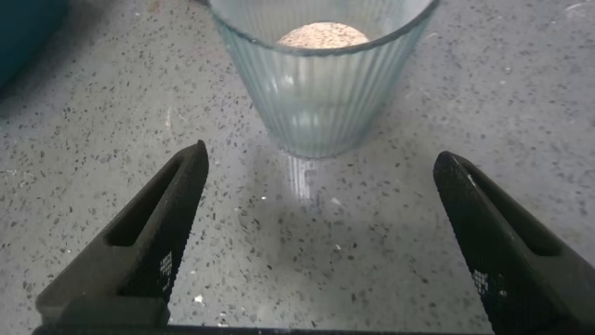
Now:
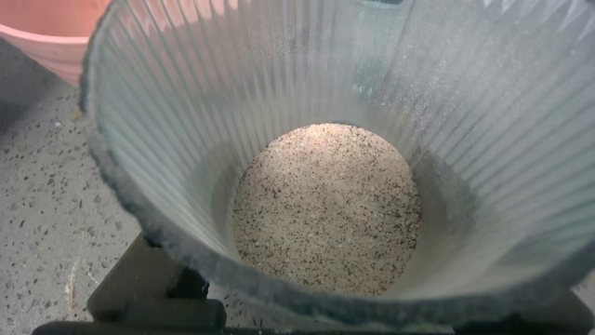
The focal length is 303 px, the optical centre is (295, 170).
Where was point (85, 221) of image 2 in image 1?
[170, 82]
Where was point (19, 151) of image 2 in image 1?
[114, 34]
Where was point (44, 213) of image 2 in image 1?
[141, 77]
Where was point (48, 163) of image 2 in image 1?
[136, 43]
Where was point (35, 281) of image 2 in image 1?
[145, 119]
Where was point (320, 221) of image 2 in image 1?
hidden
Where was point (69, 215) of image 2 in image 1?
[159, 78]
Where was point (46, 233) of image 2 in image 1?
[145, 90]
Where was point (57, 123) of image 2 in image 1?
[136, 13]
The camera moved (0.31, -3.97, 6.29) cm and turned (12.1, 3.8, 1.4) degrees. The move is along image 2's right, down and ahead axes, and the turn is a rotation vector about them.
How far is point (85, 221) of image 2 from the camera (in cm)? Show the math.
Match in image 1: (170, 82)
Lens distortion: small
With the camera's turn undone = (170, 82) rotated by (-12.1, -3.8, -1.4) degrees = (150, 150)
Disparity in y = 150 − 221 = -71 px
Pixels from centre = 150 − 170 = -20 px
Depth = (focal length × move down − pixels from centre × move ahead) ÷ disparity = (303 × (-3.97) − (-20) × 6.29) ÷ (-71) = (-1202.91 − (-125.8)) ÷ (-71) = -1077.11 ÷ (-71) = 15.2 cm
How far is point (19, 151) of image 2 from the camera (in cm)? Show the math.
Match in image 1: (114, 34)
Lens distortion: small
With the camera's turn undone = (114, 34) rotated by (-12.1, -3.8, -1.4) degrees = (97, 106)
Disparity in x = 97 − 19 = 78 px
Pixels from centre = 97 − 295 = -198 px
Depth = (focal length × move right − pixels from centre × move ahead) ÷ disparity = (303 × 0.31 − (-198) × 6.29) ÷ 78 = (93.93 − (-1245.42)) ÷ 78 = 1339.35 ÷ 78 = 17.2 cm
